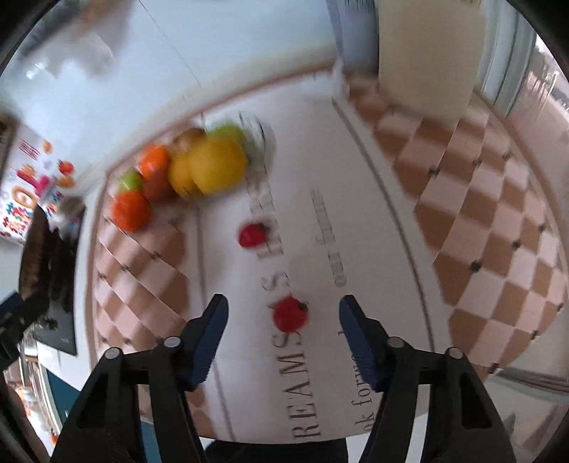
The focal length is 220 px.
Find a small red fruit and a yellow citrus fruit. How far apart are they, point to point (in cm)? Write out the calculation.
Small red fruit: pixel (289, 314), depth ≈ 18.5 cm
Yellow citrus fruit: pixel (218, 161), depth ≈ 19.5 cm
Gap in the image plane ≈ 15.5 cm
Depth gap = 19.5 - 18.5 = 1.0 cm
Total distance = √(gap in the image plane² + depth gap²) = √(15.5² + 1.0²) = 15.5 cm
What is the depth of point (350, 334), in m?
0.094
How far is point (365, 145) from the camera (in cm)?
24.0
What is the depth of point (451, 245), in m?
0.178
